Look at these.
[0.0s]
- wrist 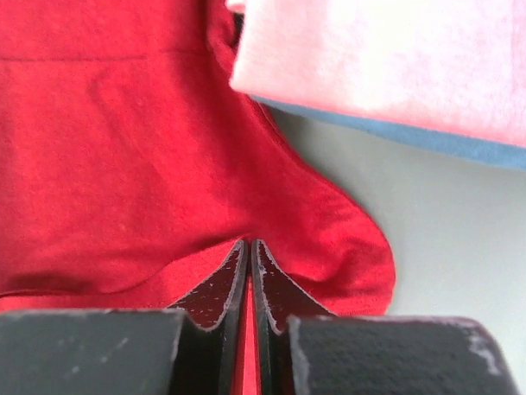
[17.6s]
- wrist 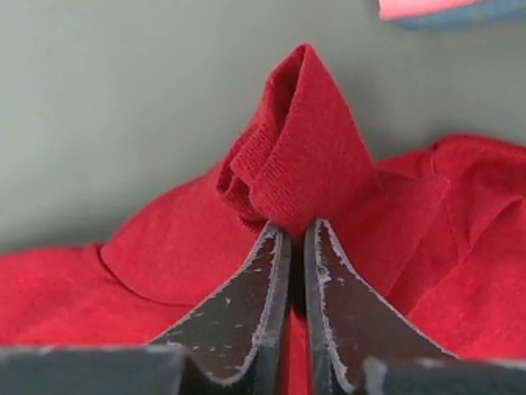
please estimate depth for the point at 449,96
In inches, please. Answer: 10.3 inches.
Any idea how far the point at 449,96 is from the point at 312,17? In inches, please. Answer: I get 2.9 inches.
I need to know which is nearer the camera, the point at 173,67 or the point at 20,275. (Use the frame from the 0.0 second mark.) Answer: The point at 173,67 is closer to the camera.
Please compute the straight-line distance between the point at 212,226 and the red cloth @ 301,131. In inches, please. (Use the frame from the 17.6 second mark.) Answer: That's roughly 5.3 inches.
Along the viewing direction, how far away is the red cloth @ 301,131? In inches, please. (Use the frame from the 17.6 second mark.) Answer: 6.0 inches from the camera.
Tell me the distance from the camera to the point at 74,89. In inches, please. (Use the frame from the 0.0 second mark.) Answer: 6.3 inches or so.
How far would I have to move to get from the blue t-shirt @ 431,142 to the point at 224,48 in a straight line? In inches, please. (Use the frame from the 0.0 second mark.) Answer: My estimate is 3.5 inches.
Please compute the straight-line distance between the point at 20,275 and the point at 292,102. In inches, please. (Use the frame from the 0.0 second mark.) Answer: approx 7.2 inches
